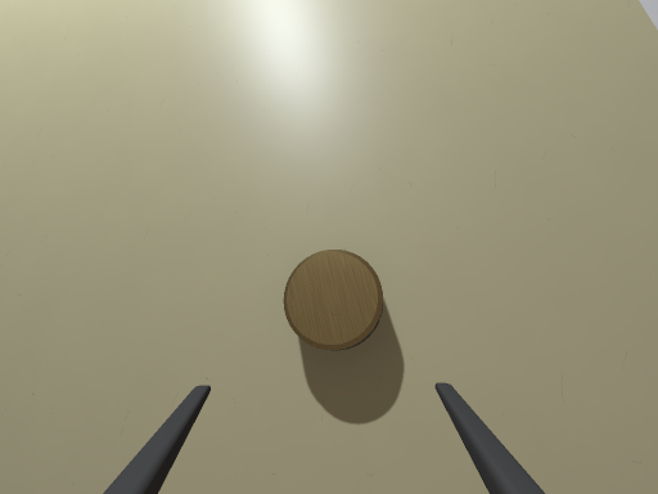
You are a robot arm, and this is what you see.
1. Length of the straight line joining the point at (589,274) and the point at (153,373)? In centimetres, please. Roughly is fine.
40
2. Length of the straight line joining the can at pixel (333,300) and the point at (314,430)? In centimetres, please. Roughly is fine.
11
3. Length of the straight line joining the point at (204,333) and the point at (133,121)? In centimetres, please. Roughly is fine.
31
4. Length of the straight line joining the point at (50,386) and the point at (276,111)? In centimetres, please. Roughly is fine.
38
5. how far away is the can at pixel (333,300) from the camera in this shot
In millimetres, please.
253
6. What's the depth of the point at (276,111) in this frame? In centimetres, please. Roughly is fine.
37
